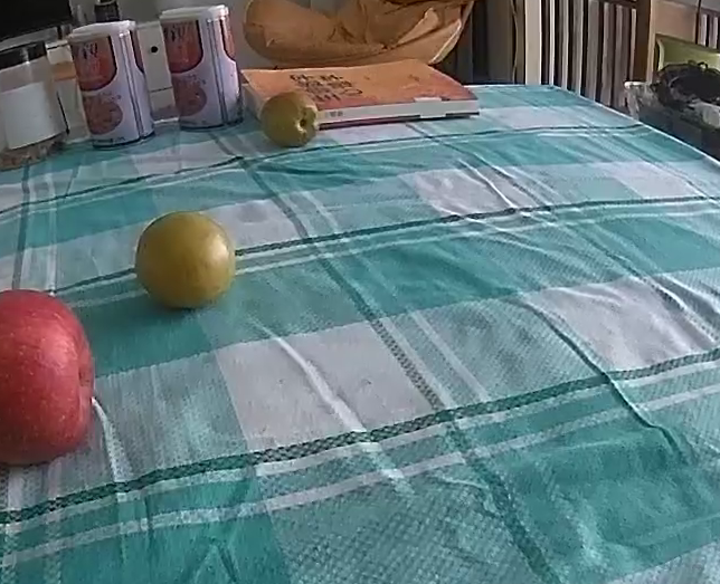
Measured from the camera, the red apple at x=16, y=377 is 213 mm away.
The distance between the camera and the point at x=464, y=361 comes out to 307 mm.
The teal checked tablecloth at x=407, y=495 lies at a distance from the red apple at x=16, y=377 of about 142 mm.
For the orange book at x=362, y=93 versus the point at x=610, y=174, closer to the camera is the point at x=610, y=174.
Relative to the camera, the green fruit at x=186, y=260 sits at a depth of 330 mm.
